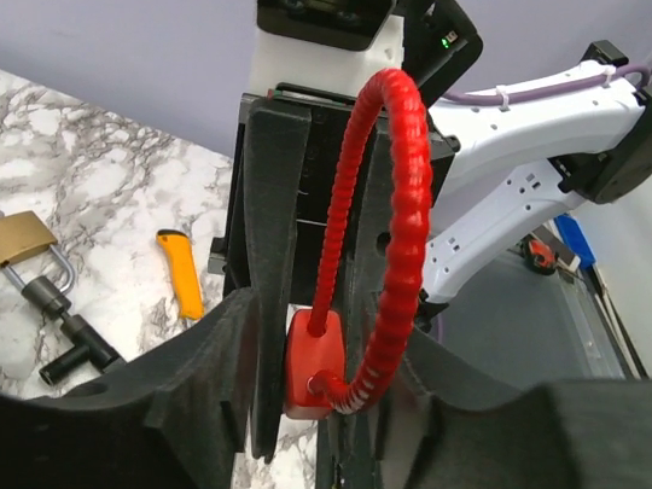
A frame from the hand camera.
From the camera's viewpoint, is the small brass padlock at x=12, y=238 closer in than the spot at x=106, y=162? yes
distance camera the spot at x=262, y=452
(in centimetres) approximately 16.4 cm
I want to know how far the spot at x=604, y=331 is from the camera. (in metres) approximately 0.940 m
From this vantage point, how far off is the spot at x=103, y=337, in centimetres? approximately 50.7 cm
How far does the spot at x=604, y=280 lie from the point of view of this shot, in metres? approximately 2.636 m
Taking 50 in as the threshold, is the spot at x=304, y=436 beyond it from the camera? no
